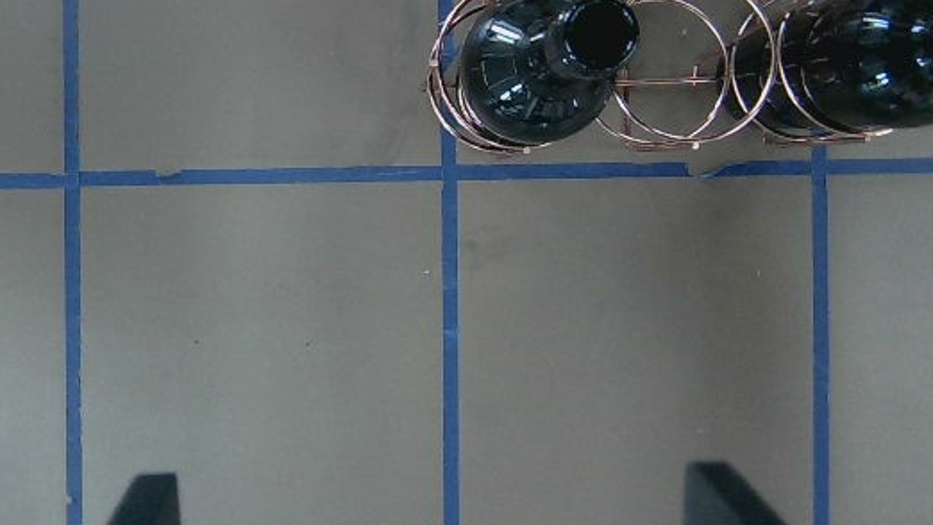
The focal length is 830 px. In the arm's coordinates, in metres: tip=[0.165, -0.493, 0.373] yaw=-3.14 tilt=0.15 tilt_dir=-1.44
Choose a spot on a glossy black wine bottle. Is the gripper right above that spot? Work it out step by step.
Glossy black wine bottle: at (546, 50)
Going straight down, the gripper lands at: (398, 300)
Gap right in the image ≈ 0.053 m
Gap up in the image ≈ 0.113 m
Image right, in the arm's axes = (cos(yaw), sin(yaw)) = (cos(-3.14), sin(-3.14)) = (-1.000, -0.002)
Image up, in the arm's axes = (-sin(yaw), cos(yaw)) = (0.002, -1.000)
Move = gap right * image right + gap up * image up = 0.053 * (-1.000, -0.002) + 0.113 * (0.002, -1.000) = (-0.053, -0.113) m
Target = tip + move = (0.165, -0.493) + (-0.053, -0.113) = (0.112, -0.606) m
Length of the move = sqrt((-0.053)^2 + (-0.113)^2) = 0.125 m
Lined up (within 0.02 m)? 0.125 >= 0.02, so no
